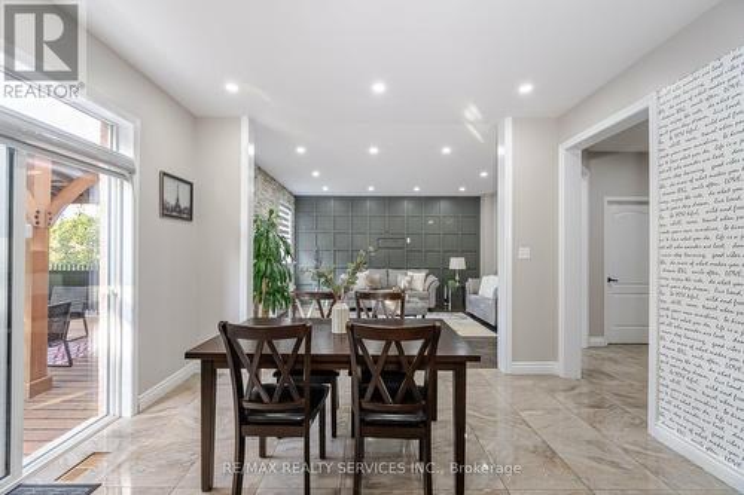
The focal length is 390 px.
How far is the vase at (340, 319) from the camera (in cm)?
258.4
